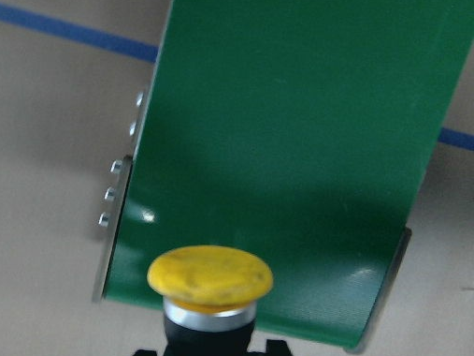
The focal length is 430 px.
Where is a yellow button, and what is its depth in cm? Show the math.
Location: (207, 278)
Opposite edges: (148, 279), (272, 279)
Size in the image = 272 - 148 = 124 px
True size ≈ 4.2 cm
Depth = focal length * true size / size in the image = 430 * 4.2 / 124 = 14.6 cm
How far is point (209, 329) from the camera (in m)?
0.136
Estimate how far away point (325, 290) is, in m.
0.237
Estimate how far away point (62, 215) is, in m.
0.295
